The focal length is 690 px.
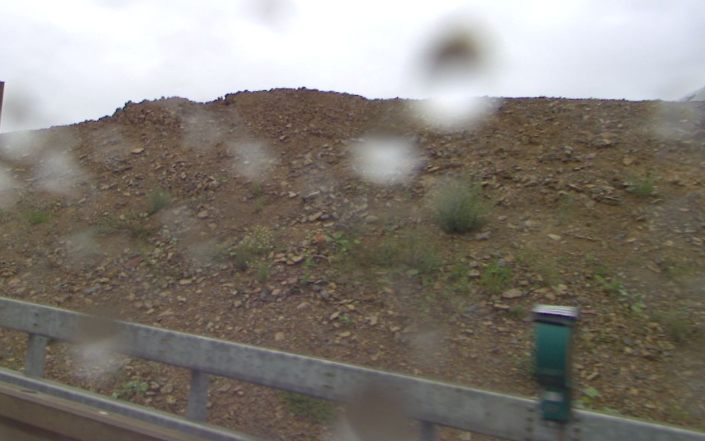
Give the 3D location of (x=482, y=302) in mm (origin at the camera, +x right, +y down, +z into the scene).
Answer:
(1372, 861, 7817)

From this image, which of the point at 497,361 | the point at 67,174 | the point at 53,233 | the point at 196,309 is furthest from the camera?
the point at 67,174

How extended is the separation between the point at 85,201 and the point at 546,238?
24.1 ft

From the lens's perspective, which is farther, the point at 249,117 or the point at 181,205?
the point at 249,117

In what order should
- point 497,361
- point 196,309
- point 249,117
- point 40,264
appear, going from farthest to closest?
point 249,117 > point 40,264 > point 196,309 > point 497,361

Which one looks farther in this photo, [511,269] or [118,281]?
[118,281]

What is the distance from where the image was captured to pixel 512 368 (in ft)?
21.9

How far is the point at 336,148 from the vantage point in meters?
12.1

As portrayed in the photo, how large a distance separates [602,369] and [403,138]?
6199 mm

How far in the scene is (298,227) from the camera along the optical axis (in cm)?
991

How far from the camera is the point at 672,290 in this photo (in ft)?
25.8

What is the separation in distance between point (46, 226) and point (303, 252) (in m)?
4.71

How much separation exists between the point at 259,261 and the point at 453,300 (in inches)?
103

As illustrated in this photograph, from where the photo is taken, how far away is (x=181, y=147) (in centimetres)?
1317

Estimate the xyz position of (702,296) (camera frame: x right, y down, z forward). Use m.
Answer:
(3.50, 0.76, 7.74)

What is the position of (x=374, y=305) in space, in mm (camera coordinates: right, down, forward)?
(232, 916, 7843)

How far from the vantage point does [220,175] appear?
1160 centimetres

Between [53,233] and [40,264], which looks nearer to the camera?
[40,264]

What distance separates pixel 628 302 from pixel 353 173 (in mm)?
4707

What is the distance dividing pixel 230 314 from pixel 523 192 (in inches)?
174

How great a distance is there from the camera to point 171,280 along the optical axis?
29.2 ft

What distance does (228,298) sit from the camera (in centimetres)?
837

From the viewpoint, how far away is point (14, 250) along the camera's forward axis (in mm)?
10098
